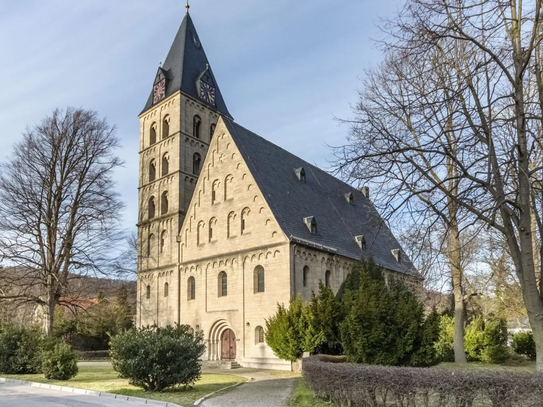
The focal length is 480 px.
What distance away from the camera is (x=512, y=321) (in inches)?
1608

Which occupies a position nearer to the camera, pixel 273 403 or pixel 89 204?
pixel 273 403

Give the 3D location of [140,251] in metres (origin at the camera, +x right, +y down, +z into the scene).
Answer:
(-9.62, 3.54, 34.84)

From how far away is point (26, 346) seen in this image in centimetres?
2117

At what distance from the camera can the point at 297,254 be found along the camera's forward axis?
25847 millimetres

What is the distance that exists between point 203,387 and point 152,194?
21487 mm

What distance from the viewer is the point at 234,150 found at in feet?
96.3

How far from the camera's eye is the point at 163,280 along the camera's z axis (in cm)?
3239

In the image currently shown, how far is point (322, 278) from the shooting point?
27.3m

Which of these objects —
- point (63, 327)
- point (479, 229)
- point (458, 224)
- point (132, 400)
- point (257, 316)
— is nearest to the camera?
point (479, 229)

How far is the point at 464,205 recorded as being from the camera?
1020 centimetres

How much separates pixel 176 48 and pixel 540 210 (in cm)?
3333

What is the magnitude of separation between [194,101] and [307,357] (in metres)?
25.4

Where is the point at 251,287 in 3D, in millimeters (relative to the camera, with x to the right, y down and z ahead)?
(-1109, 4703, 26592)

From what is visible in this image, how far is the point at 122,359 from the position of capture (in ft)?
50.4

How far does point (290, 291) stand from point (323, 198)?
11.3m

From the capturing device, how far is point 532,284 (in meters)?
10.6

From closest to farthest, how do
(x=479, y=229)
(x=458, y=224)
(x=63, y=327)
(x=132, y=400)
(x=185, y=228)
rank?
(x=479, y=229)
(x=458, y=224)
(x=132, y=400)
(x=185, y=228)
(x=63, y=327)

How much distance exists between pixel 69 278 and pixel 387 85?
21414 millimetres

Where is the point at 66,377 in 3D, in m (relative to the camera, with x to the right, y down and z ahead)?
(-8.20, 6.94, 18.90)

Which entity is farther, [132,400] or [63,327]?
[63,327]

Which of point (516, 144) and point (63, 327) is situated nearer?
point (516, 144)

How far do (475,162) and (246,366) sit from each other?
19346 mm
